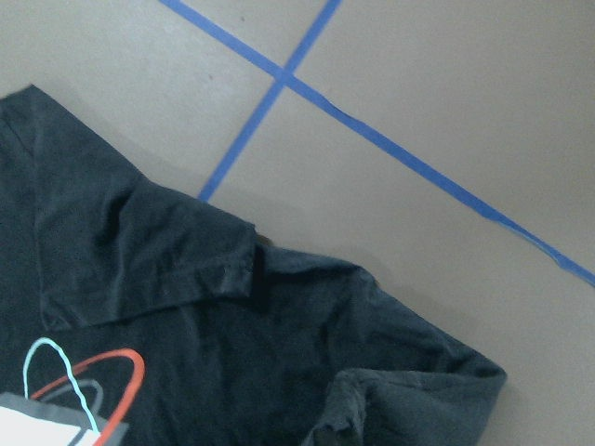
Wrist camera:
Find the distance between the surface at x=391, y=123 and the camera.
1) 13 in
2) 25 in
1) 13 in

What depth does the camera see the surface at x=296, y=215 at?
1) 14 in
2) 9 in
1) 14 in

Checking: how far is the surface at x=238, y=380 from my camera right now?
1) 13 in
2) 8 in
3) 5 in
1) 13 in

Work out how far the surface at x=259, y=393 is from the camera's viewpoint.
1) 19 in
2) 13 in
3) 28 in
4) 9 in
2) 13 in

The surface at x=487, y=281 to the surface at x=191, y=74, how far?
1) 3 in
2) 11 in
3) 5 in
4) 7 in
2) 11 in

